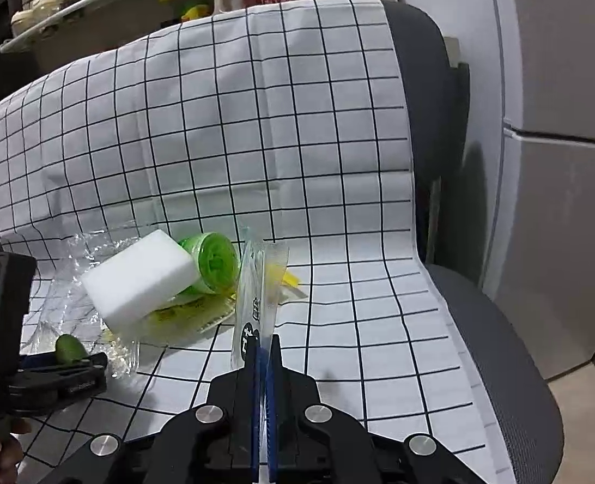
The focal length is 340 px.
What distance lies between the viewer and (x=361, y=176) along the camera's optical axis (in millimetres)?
398

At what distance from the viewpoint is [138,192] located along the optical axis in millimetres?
406

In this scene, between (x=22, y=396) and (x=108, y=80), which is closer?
(x=22, y=396)

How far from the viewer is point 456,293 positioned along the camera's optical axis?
0.33 m

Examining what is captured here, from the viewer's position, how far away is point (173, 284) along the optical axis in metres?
0.28

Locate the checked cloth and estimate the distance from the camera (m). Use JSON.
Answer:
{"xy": [202, 138], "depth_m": 0.390}

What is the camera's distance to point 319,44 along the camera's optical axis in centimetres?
36.5

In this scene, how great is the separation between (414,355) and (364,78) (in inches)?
12.20

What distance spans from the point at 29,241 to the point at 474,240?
2.482ft

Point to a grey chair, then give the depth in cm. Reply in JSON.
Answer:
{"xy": [502, 340], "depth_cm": 26.2}

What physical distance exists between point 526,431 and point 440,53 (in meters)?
0.41

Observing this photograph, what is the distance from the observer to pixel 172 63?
36.8cm

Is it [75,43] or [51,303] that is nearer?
[51,303]

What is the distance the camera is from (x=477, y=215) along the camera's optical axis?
0.52m

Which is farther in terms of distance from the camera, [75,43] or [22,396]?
[75,43]

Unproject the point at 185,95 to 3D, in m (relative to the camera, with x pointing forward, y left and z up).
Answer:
(0.375, 0.135, 0.185)

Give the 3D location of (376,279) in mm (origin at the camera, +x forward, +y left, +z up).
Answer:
(387, -94, -43)

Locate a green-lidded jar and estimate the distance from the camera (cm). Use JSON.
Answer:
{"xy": [216, 264], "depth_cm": 34.6}

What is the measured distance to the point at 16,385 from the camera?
124 mm

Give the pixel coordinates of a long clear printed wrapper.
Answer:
(254,296)

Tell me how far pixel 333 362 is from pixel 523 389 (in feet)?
0.56
